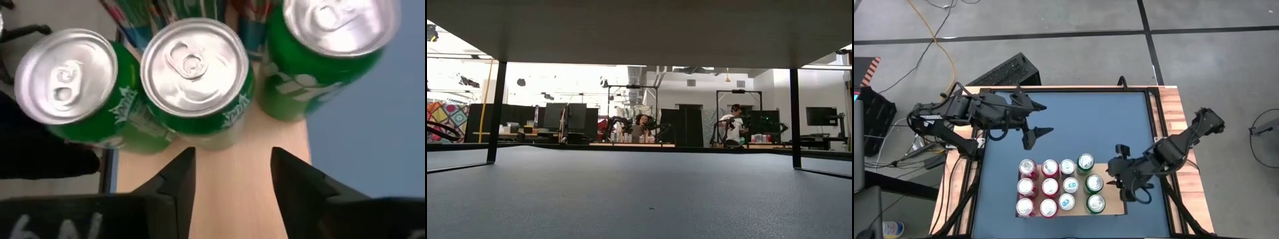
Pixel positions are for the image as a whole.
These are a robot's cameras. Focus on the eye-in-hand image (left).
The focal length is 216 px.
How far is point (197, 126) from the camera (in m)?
0.113
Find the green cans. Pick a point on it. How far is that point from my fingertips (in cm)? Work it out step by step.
Where the fingertips would meet: at (235, 157), depth ≈ 10.9 cm
Green cans: at (193, 86), depth ≈ 10.8 cm
Forward = object depth - fingertip depth = 10.8 - 10.9 = -0.1 cm
Right of the fingertips ≈ -2.1 cm
Down from the fingertips ≈ -3.6 cm
Total distance = √(forward² + right² + down²) = √((-0.1)² + (-2.1)² + (-3.6)²) = 4.2 cm
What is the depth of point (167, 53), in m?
0.111
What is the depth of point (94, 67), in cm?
11.5
